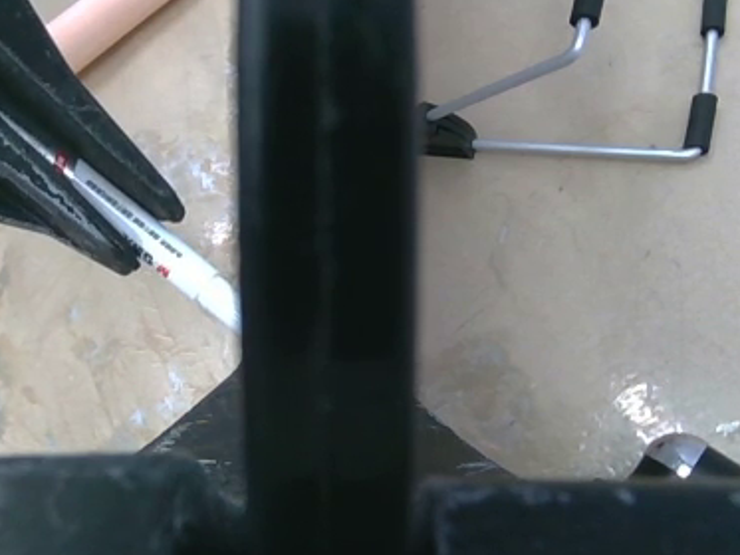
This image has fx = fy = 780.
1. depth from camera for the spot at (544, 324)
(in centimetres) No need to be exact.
34 centimetres.
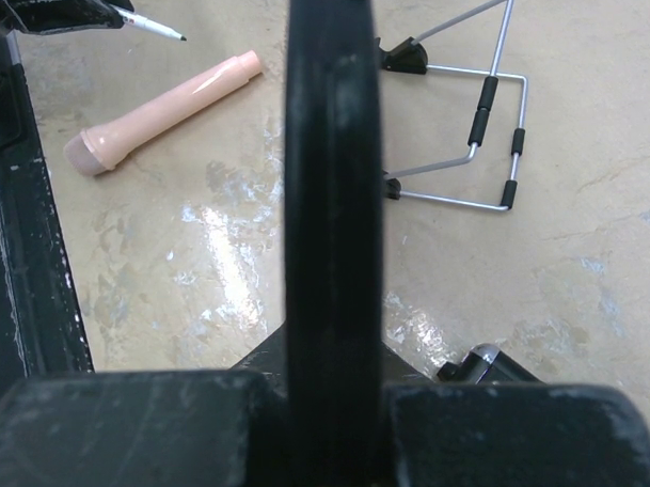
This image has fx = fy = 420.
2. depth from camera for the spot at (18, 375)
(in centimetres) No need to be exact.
41 centimetres.
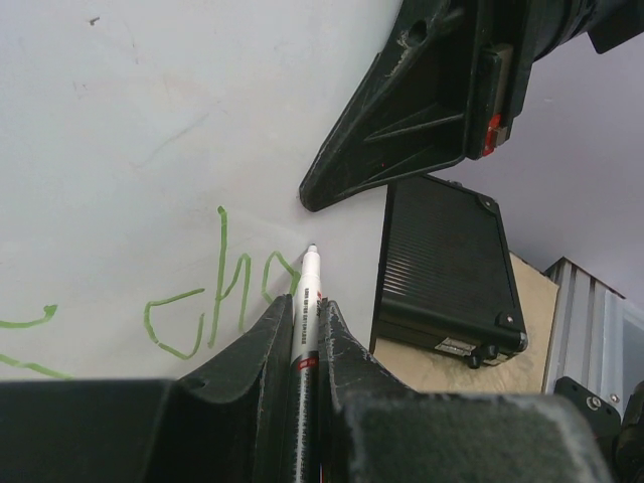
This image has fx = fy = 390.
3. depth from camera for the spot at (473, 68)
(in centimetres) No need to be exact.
16 centimetres.
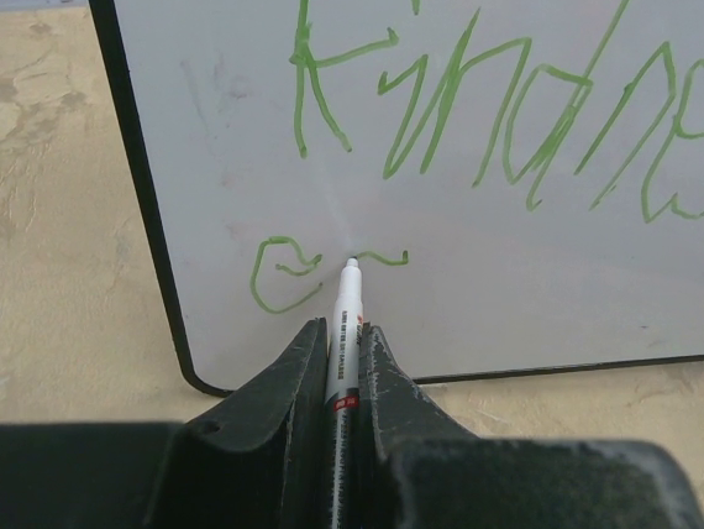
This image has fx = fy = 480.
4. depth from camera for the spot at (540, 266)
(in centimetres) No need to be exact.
20 centimetres.
